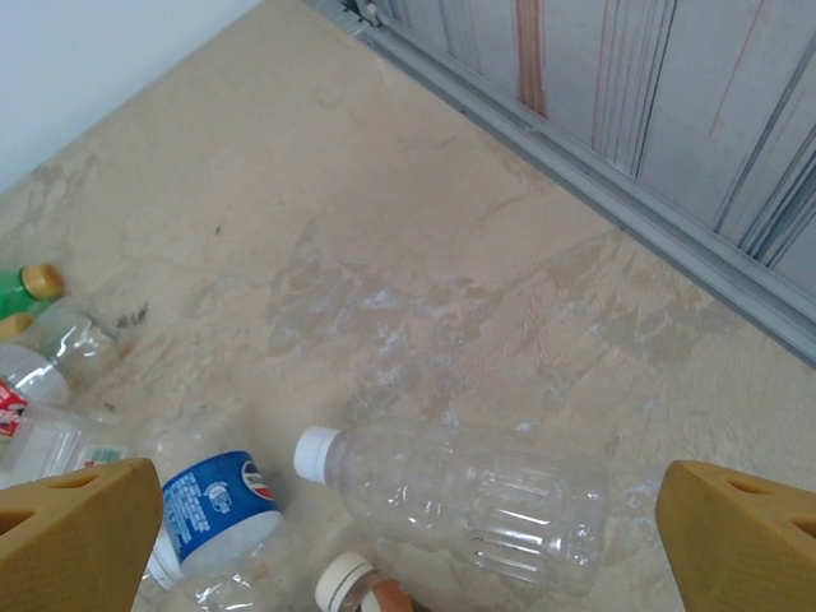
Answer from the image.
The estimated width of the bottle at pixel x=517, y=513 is 6.1 centimeters.
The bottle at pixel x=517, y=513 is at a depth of 22.6 centimeters.
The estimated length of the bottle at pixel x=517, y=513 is 16.0 centimeters.
